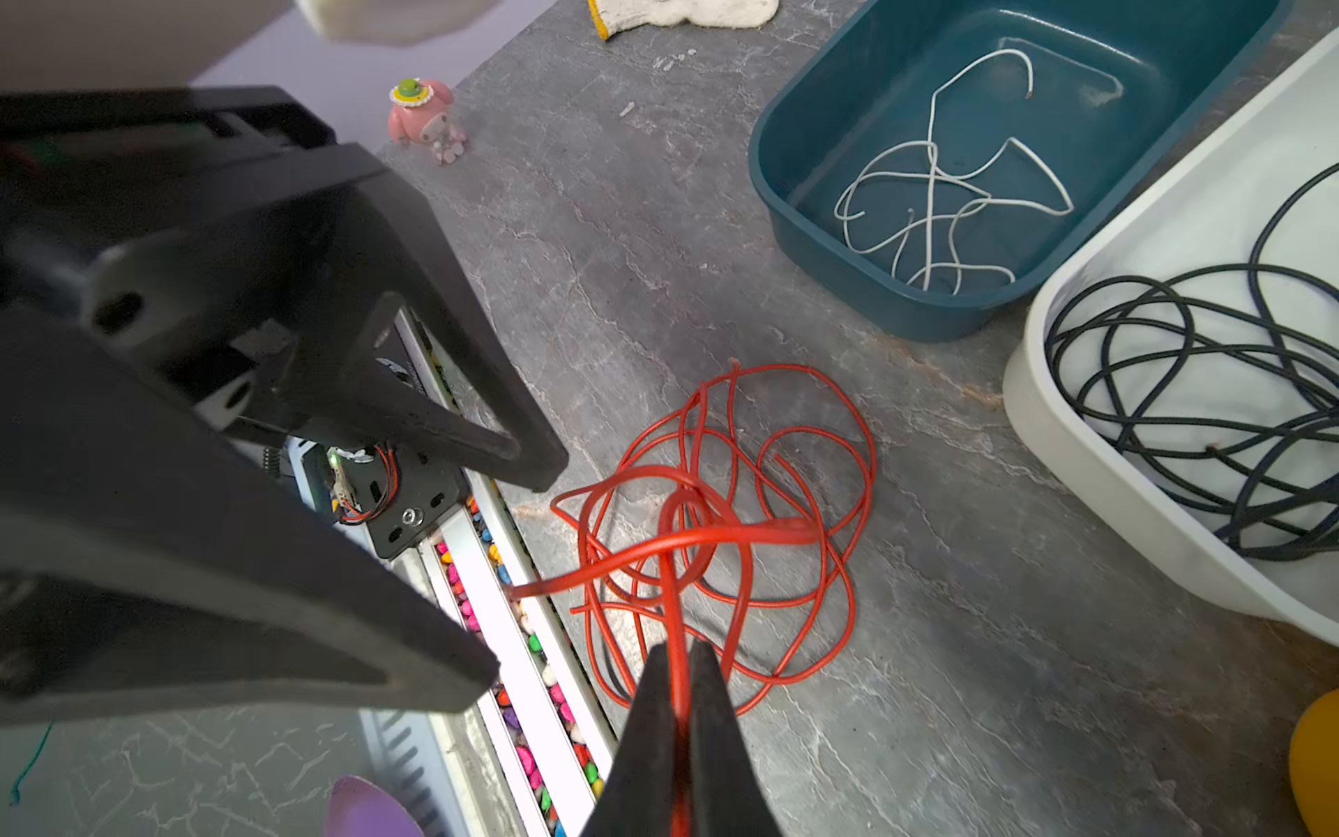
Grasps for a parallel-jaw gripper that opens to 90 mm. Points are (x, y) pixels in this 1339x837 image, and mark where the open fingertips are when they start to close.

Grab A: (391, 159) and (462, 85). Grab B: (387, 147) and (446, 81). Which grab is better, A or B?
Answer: A

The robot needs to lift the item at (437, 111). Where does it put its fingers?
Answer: [[399, 163], [462, 84]]

